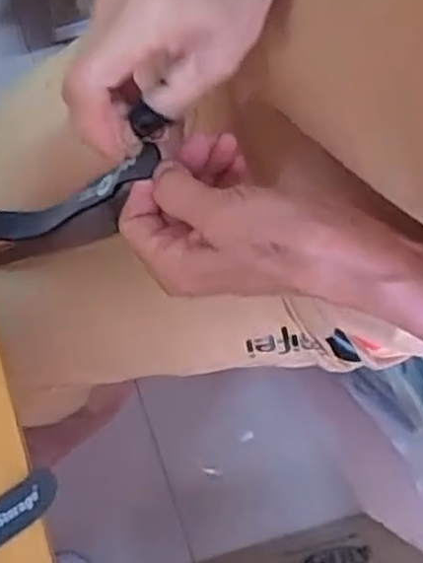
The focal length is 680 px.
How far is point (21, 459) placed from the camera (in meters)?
0.366

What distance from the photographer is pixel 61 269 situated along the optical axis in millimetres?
450

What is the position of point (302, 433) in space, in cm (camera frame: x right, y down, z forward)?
(10.7, 18.3, 93.6)

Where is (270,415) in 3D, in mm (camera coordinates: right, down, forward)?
(69, 163, 938)

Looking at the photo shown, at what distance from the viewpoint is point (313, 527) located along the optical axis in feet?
2.953

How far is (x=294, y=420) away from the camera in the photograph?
94.0 centimetres

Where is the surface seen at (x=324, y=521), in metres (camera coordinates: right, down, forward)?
(0.126, 0.275, 0.904)

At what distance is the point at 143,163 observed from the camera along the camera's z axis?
325 mm

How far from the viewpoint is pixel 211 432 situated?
3.020 ft

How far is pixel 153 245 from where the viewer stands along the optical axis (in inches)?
12.38

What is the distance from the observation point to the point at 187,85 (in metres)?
0.295

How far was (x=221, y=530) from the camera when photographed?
0.885 m
